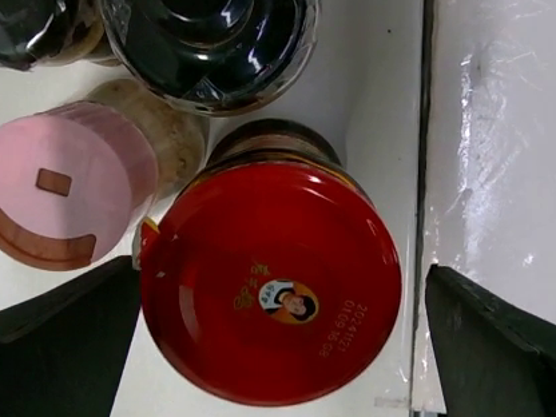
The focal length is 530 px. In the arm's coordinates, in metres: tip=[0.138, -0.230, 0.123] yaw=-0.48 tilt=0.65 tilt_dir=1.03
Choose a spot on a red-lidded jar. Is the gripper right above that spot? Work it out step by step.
Red-lidded jar: pixel (269, 282)
Going straight down, the gripper lands at: (280, 272)
Gap right in the picture ≈ -0.002 m
Gap up in the picture ≈ 0.004 m
Picture right, in the arm's axes = (cos(yaw), sin(yaw)) = (cos(-0.48), sin(-0.48)) = (0.887, -0.462)
Picture up, in the arm's axes = (-sin(yaw), cos(yaw)) = (0.462, 0.887)
Move = gap right · picture right + gap up · picture up = -0.002 · (0.887, -0.462) + 0.004 · (0.462, 0.887) = (0.000, 0.004) m
Target = tip + move = (0.138, -0.230) + (0.000, 0.004) = (0.138, -0.226) m
Distance to move = √(0.000² + 0.004²) = 0.004 m
Lined up (within 0.02 m)? 0.004 < 0.02, so yes
